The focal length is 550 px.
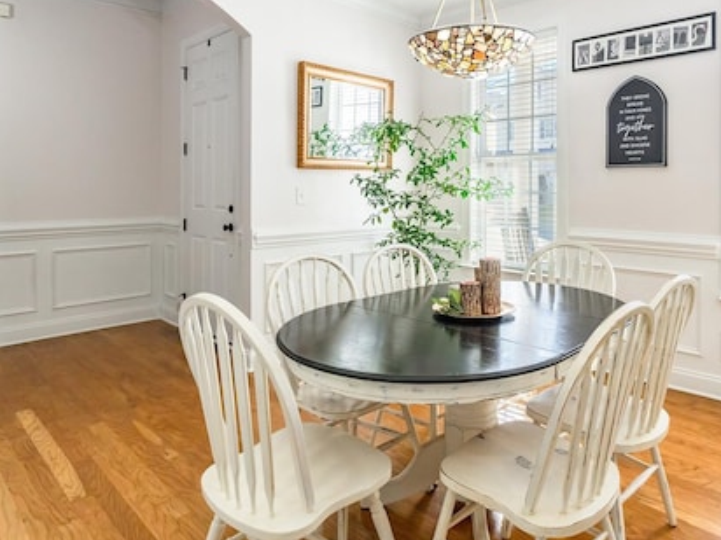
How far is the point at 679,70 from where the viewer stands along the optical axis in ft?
10.2

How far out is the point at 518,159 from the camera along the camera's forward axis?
4035mm

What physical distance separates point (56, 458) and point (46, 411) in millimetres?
695

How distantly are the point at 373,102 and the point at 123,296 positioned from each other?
290 cm

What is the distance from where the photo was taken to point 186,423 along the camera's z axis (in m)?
3.12

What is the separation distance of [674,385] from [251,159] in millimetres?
3102

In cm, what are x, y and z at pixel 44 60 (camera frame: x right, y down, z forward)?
(-254, -172, 467)

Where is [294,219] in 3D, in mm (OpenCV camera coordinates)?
(-452, -368, 3956)

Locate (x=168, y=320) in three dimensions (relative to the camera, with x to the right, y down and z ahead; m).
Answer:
(-1.75, 0.46, 5.33)

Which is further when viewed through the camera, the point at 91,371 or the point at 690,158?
the point at 91,371

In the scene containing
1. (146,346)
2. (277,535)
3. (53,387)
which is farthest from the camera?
(146,346)

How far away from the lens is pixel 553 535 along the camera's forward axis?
4.37 ft

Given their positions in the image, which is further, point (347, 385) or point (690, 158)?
point (690, 158)

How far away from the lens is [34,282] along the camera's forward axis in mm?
4782

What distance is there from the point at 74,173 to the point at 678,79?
4735 millimetres

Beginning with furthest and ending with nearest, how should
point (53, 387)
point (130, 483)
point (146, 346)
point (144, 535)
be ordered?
point (146, 346) → point (53, 387) → point (130, 483) → point (144, 535)

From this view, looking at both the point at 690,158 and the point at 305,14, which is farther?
the point at 305,14

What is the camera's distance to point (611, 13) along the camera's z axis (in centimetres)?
338

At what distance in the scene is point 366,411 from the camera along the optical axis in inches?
83.1

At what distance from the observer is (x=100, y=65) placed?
4946mm

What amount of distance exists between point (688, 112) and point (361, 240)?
246cm

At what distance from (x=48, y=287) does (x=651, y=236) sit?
4.69 meters

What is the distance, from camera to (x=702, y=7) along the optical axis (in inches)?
117
